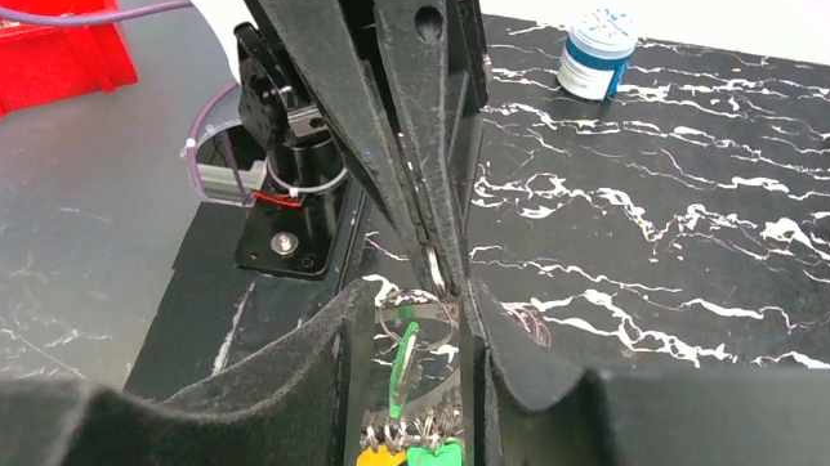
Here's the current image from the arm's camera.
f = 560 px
To grab the yellow key, do I steer left or right?

left

